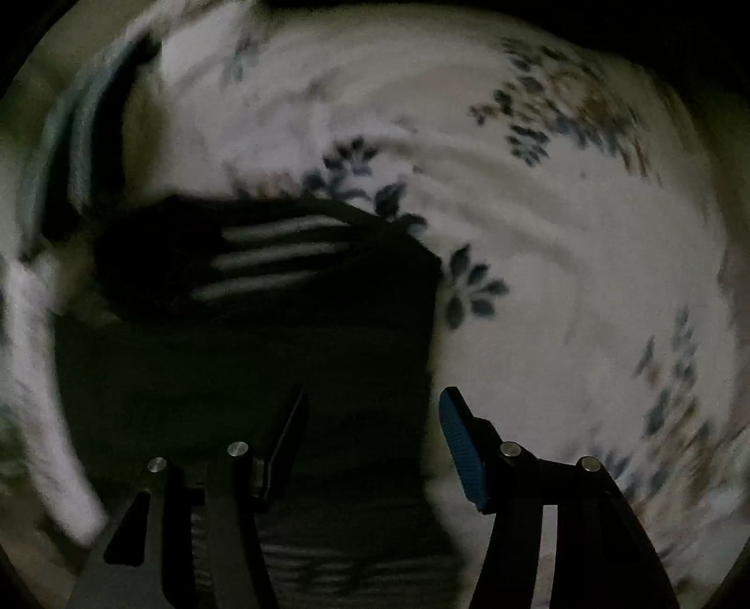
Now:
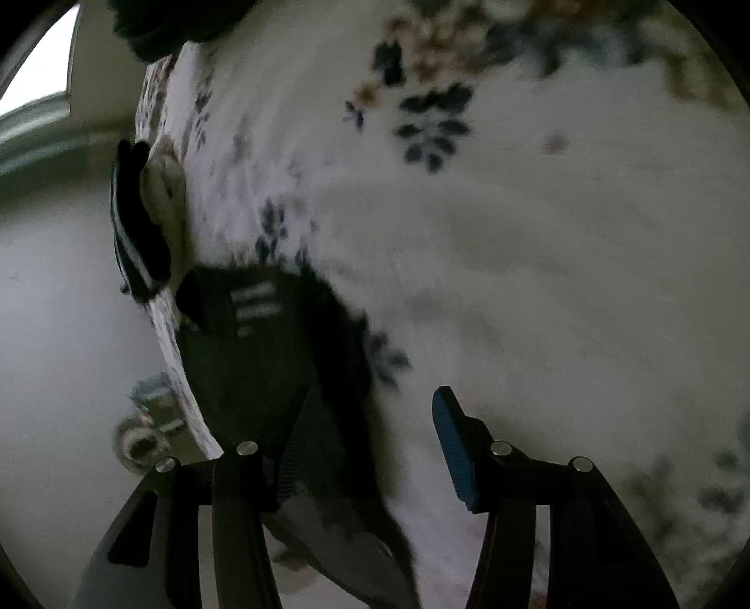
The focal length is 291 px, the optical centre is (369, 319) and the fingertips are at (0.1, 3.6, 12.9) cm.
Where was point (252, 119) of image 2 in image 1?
[346, 76]
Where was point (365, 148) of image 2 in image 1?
[483, 135]
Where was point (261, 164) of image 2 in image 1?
[351, 110]
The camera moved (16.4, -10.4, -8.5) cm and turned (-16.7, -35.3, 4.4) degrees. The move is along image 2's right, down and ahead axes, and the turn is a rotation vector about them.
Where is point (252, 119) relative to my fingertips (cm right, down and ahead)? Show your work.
Match in image 1: (346, 76)
Lens distortion: too large to triangulate
Depth ≈ 20.0 cm
Right of the camera ≈ -10.6 cm
Down from the camera ≈ -18.0 cm
Offset = (right, down, depth) - fingertips = (-10.6, -18.0, 20.0) - (0.1, 3.6, 12.9) = (-10.7, -21.6, 7.1) cm
Would closing now pinch that exact spot? no
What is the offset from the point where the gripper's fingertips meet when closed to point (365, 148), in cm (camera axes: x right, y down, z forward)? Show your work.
Match in image 1: (483, 135)
Lens distortion: too large to triangulate
Depth ≈ 14.3 cm
Right of the camera ≈ -0.2 cm
Down from the camera ≈ -9.6 cm
Offset = (right, down, depth) - fingertips = (-0.2, -9.6, 14.3) - (0.1, 3.6, 12.9) = (-0.3, -13.2, 1.4) cm
Would closing now pinch that exact spot? no
